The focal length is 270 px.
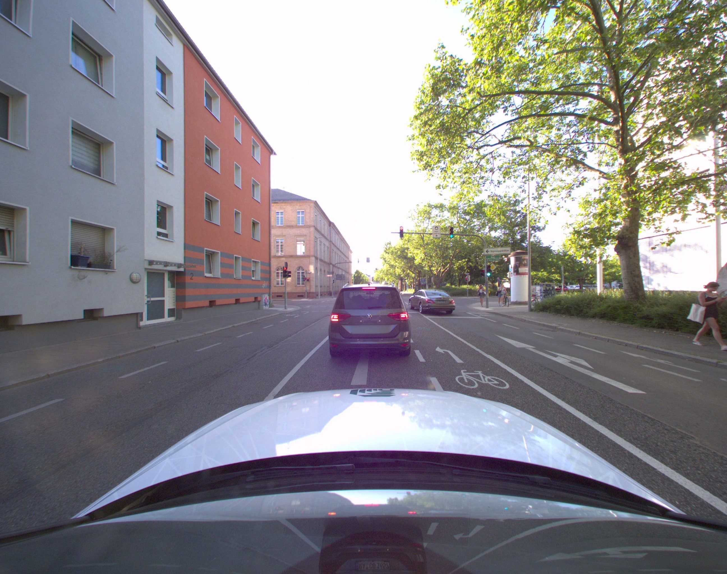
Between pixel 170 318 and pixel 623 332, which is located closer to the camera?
pixel 623 332

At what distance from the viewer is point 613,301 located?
10551mm

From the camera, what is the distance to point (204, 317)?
13420 mm

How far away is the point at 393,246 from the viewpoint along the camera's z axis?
65161 millimetres

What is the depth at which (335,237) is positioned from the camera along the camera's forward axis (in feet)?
185

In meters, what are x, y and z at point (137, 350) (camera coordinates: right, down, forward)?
(-5.89, 1.63, 6.93)

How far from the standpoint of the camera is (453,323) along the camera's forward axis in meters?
11.6

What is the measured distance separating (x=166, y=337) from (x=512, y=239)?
4339cm

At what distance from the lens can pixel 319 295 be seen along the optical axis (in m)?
38.4

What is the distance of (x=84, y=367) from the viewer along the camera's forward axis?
224 inches

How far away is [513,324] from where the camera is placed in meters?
11.7

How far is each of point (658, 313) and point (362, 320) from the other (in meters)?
9.94

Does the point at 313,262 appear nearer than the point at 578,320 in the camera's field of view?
No

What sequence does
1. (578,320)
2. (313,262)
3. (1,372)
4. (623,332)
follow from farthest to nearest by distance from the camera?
(313,262)
(578,320)
(623,332)
(1,372)

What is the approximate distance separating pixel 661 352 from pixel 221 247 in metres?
17.5

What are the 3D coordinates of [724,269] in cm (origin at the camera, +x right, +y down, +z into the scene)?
(992, -44, 758)

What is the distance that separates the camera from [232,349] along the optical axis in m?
7.10

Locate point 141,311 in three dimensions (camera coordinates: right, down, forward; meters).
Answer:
(-8.07, 0.93, 9.66)

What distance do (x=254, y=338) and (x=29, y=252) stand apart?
5626 millimetres

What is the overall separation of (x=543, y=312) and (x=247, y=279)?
17.5m

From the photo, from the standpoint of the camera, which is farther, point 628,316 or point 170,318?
point 170,318

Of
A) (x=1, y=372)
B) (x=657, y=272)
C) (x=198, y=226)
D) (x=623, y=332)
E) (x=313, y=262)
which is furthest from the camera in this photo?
(x=313, y=262)

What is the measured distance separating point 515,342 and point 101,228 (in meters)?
13.0
